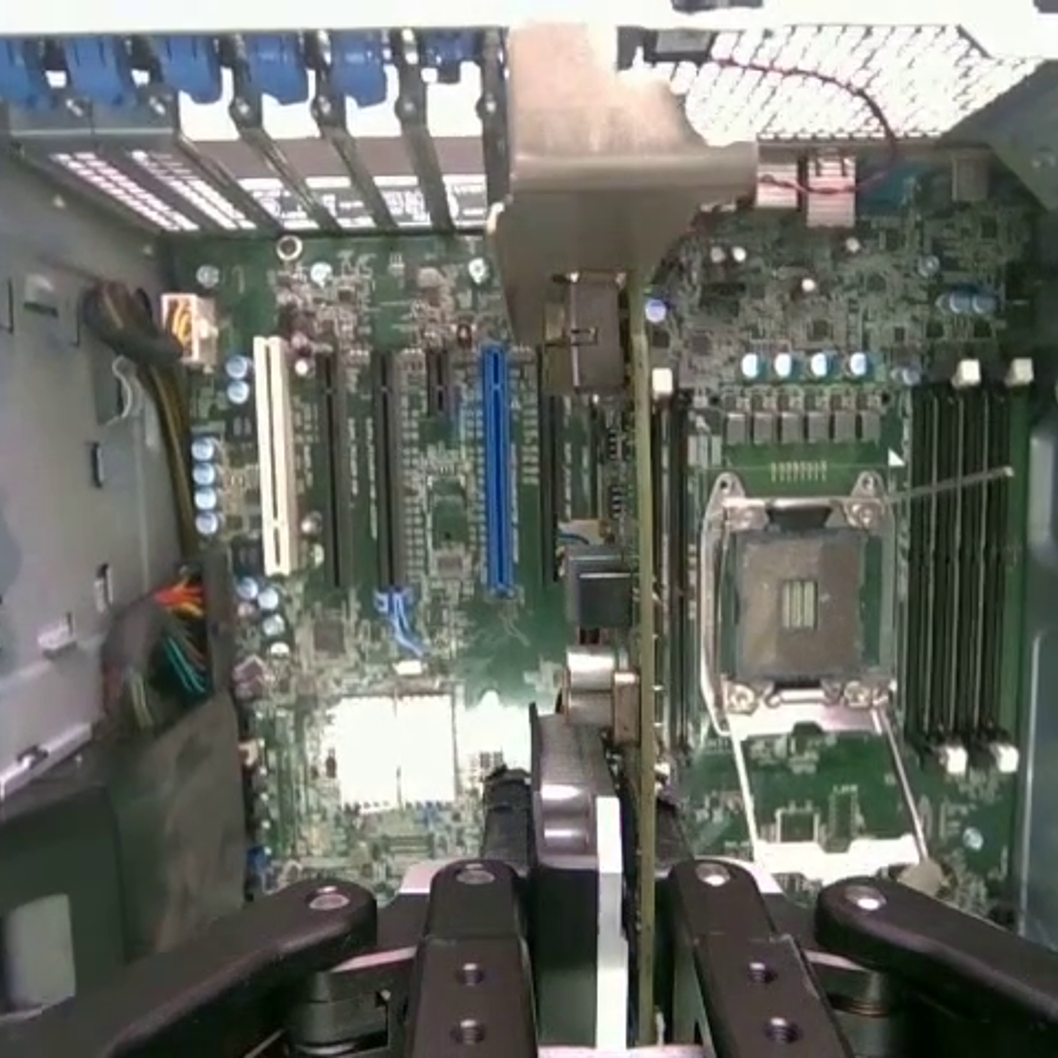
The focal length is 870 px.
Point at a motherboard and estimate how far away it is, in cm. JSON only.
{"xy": [406, 497], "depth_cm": 33.0}
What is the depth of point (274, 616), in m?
0.332
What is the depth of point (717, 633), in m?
0.338
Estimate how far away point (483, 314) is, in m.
0.324
